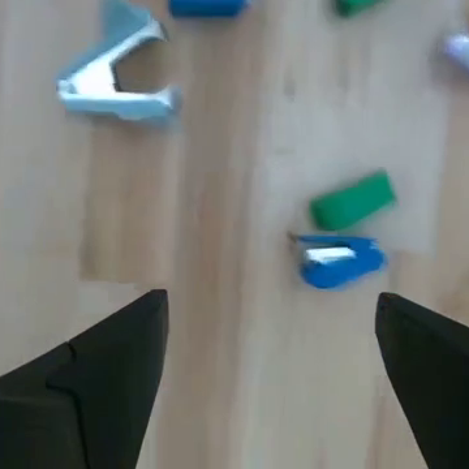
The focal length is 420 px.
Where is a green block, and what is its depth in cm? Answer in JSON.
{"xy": [341, 207], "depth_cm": 19.3}
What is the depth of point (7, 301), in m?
0.203
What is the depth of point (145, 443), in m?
0.212
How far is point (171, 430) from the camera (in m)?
0.212
